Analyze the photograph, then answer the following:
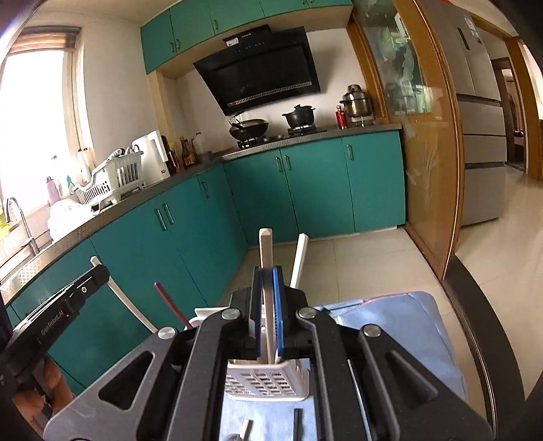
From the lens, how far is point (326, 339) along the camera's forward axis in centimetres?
6.4

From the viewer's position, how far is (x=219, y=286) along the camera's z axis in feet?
3.888

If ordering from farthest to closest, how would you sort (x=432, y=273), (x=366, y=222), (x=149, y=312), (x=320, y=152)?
(x=366, y=222) → (x=320, y=152) → (x=432, y=273) → (x=149, y=312)

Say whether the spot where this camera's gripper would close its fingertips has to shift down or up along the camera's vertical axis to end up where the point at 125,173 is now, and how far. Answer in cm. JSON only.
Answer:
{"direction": "up", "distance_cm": 23.5}

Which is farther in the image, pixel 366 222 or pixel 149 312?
pixel 366 222

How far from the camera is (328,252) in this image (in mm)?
1407

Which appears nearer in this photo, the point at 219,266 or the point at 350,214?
the point at 219,266

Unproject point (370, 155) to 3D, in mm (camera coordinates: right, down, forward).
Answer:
(681, -433, 1231)

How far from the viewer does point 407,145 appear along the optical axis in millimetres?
1100

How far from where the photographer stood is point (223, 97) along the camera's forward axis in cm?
156.2

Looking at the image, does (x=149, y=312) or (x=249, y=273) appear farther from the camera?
(x=249, y=273)

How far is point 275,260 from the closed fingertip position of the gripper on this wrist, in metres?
1.365

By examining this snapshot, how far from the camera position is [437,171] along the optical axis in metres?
0.791

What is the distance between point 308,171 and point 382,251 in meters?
0.745

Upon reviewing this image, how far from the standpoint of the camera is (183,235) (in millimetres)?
956

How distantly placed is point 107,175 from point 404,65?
1.589m

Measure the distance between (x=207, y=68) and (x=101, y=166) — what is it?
48.03 inches

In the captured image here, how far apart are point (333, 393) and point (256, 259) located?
152.1 cm

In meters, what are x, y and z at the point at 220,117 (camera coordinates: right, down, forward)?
(-0.459, -0.979, 1.774)

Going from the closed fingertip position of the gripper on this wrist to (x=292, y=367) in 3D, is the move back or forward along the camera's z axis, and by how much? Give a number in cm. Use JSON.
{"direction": "forward", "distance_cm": 6.0}

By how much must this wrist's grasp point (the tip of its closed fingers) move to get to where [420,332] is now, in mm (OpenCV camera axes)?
(270, 164, 129)

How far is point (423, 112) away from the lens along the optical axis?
30.62 inches

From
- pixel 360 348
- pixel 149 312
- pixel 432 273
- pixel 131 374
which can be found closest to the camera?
pixel 131 374

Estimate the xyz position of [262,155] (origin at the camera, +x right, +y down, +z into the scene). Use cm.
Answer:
(-4.6, -44.2, 137.9)

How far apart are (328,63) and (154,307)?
6.969 ft

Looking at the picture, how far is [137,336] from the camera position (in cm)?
56.4

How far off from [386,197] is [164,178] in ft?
4.693
